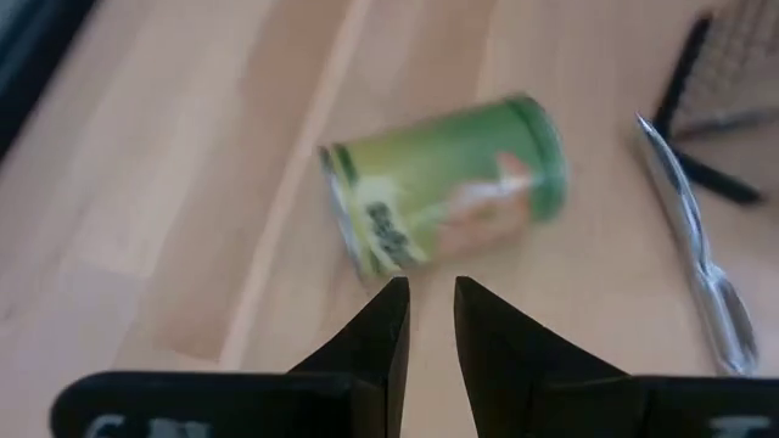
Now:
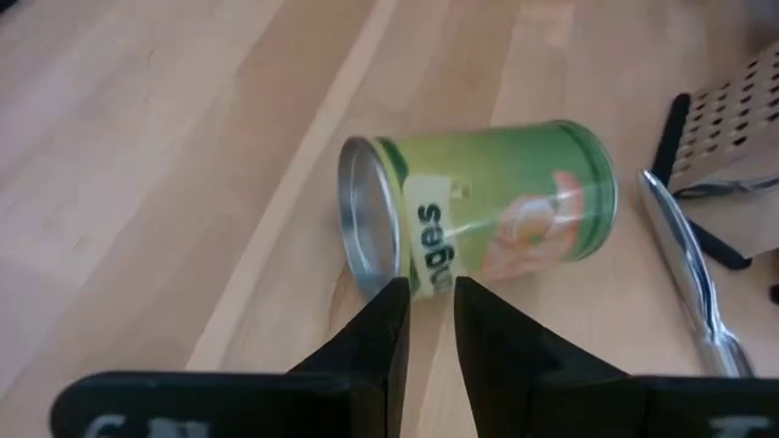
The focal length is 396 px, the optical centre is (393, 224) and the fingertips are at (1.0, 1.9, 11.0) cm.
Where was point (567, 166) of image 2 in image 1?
[508, 144]
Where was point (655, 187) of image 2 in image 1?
[649, 133]
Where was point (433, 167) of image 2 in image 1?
[381, 169]
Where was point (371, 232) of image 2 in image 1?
[347, 224]
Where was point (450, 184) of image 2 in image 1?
[395, 183]
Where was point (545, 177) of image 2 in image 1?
[486, 159]
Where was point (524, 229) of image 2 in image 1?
[470, 208]
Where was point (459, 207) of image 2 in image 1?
[405, 201]
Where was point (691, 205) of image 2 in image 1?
[698, 142]
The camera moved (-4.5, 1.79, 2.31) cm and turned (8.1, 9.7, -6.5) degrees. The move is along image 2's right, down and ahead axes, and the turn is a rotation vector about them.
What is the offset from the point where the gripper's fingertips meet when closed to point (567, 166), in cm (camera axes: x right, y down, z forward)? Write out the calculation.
Same point in image 1: (508, 144)
Lens distortion: small
Corrected for the turn = (508, 144) rotated by (-8.1, -9.7, 6.5) degrees = (442, 212)
Disparity in x = 442 - 567 = -125 px
Pixels from centre = 442 - 393 = 49 px
Depth = (focal length * move right - pixels from centre * move ahead) / disparity = (396 * (-4.5) - 49 * 2.31) / (-125) = (-1782 - 113.19) / (-125) = -1895.19 / (-125) = 15.2 cm
Right of the camera = (x - centre x) * depth / focal length = (567 - 393) * 15.2 / 396 = 6.7 cm
Down from the camera = (y - centre y) * depth / focal length = (166 - 224) * 15.2 / 396 = -2.2 cm
Offset = (right, down, depth) - fingertips = (6.7, -2.2, 15.2) - (1.0, 1.9, 11.0) = (5.7, -4.1, 4.2) cm
Would the fingertips close on that exact spot? no
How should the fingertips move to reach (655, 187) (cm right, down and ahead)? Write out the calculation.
Same point in image 1: (649, 133)
Lens distortion: small
Corrected for the turn = (649, 133) rotated by (-8.1, -9.7, 6.5) degrees = (564, 219)
Disparity in x = 564 - 655 = -91 px
Pixels from centre = 564 - 393 = 171 px
Depth = (focal length * move right - pixels from centre * move ahead) / disparity = (396 * (-4.5) - 171 * 2.31) / (-91) = (-1782 - 395.01) / (-91) = -2177.01 / (-91) = 23.9 cm
Right of the camera: about 16.0 cm
Down from the camera: about -2.2 cm
Offset = (right, down, depth) - fingertips = (16.0, -2.2, 23.9) - (1.0, 1.9, 11.0) = (15.0, -4.1, 12.9) cm
Would the fingertips close on that exact spot? no
